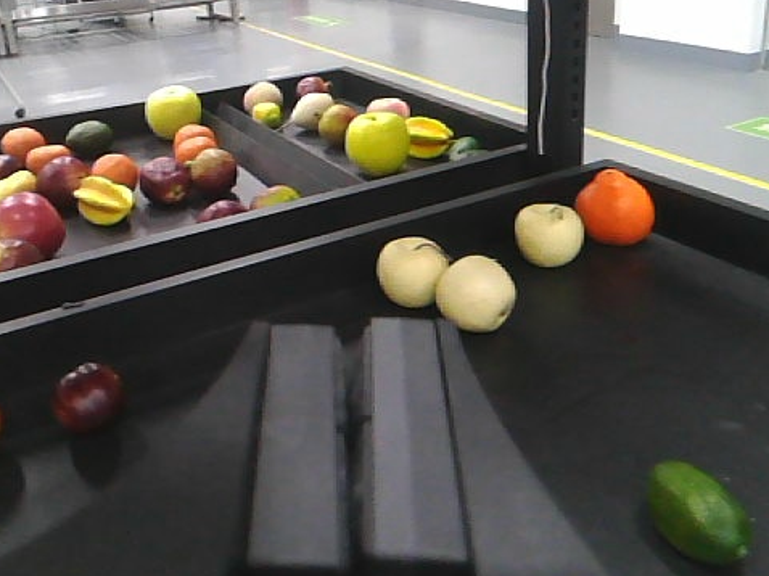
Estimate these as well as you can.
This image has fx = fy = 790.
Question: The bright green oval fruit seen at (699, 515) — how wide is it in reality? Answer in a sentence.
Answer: The real width of the bright green oval fruit seen at (699, 515) is roughly 5.4 cm.

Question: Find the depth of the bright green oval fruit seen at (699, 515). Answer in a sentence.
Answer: The image puts the bright green oval fruit seen at (699, 515) at a depth of 54.1 cm.

